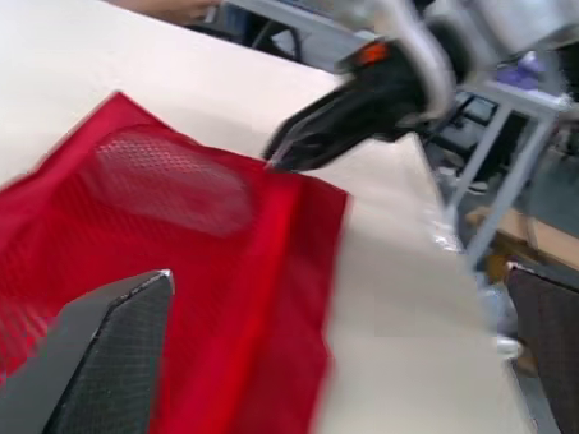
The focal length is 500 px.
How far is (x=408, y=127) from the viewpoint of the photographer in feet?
0.991

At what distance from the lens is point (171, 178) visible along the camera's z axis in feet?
0.922

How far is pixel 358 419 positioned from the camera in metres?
0.212

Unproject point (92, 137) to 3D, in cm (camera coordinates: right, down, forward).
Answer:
(-11.6, -4.7, 29.8)

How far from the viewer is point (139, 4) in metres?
0.919

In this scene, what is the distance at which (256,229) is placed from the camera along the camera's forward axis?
278mm

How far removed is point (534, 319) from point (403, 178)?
0.368 metres

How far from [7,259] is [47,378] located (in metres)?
0.171

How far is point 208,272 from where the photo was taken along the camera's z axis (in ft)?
0.811

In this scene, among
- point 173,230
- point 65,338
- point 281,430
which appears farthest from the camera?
point 173,230

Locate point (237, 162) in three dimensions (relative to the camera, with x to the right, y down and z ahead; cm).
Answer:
(-3.2, -3.3, 31.4)

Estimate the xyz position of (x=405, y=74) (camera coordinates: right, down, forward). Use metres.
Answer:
(0.065, -0.079, 0.283)

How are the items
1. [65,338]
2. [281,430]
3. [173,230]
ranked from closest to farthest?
1. [65,338]
2. [281,430]
3. [173,230]

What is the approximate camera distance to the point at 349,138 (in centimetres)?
29.4

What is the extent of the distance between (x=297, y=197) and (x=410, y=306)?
0.094m

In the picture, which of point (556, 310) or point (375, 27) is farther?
point (375, 27)

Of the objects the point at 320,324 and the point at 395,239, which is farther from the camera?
the point at 395,239

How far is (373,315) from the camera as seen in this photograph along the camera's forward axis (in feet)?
0.903

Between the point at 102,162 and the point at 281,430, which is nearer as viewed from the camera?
the point at 281,430

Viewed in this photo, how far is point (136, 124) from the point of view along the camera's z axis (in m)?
0.317

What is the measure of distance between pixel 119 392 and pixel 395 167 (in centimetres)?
42.0

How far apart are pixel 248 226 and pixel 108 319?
0.681 ft
